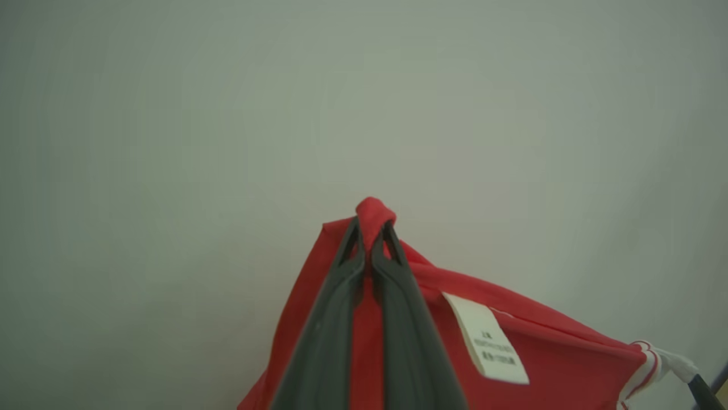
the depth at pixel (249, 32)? The depth is 19.8 cm.
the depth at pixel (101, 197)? Estimated at 19.1 cm.
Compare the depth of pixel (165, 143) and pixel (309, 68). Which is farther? Pixel (309, 68) is farther.
